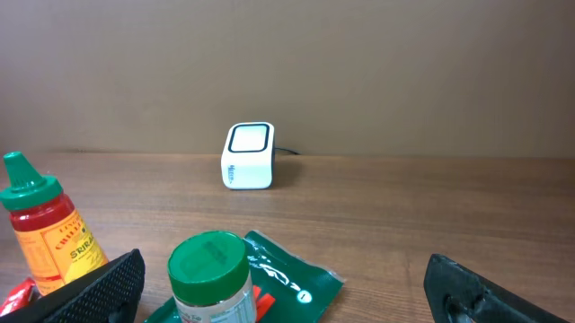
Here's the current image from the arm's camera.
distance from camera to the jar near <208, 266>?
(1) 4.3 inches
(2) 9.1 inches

(2)

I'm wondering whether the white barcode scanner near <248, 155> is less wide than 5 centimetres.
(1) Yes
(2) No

(2)

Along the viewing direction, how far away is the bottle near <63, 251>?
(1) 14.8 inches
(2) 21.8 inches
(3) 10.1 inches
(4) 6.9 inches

(3)

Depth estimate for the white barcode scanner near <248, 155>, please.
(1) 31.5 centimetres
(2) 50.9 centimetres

(2)

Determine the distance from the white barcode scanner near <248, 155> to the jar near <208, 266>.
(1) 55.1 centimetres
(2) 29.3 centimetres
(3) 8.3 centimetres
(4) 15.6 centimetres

(2)

